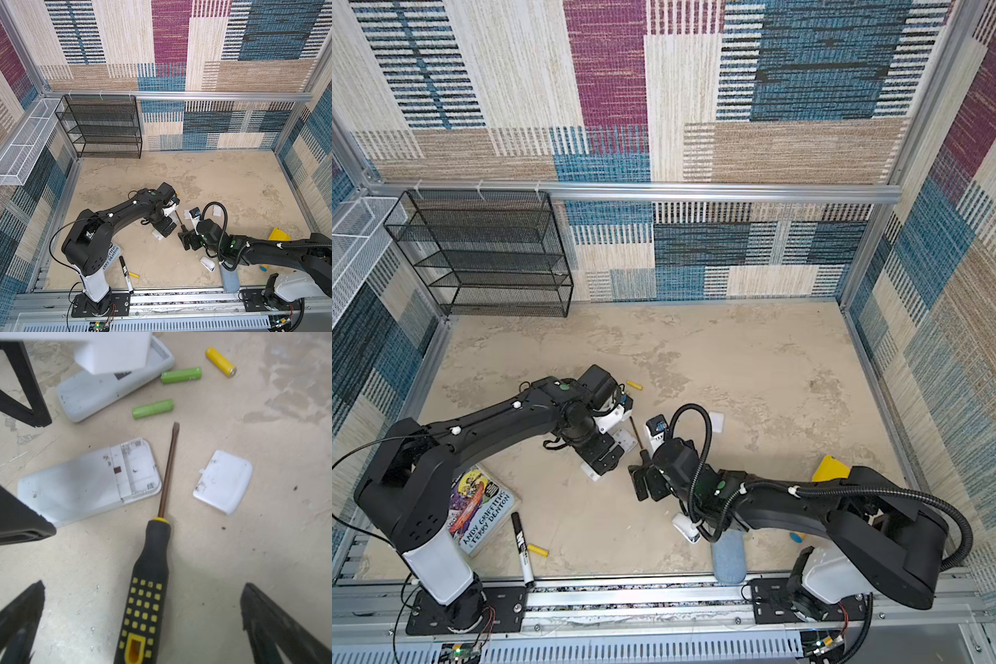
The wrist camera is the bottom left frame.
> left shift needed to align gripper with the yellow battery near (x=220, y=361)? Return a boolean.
False
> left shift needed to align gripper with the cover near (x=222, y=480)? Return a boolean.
False
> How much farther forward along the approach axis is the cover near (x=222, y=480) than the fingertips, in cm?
Approximately 8.8 cm.
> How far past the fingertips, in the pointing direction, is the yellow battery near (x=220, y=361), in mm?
Approximately 185 mm.
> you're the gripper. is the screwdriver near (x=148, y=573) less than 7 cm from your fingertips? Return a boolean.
True
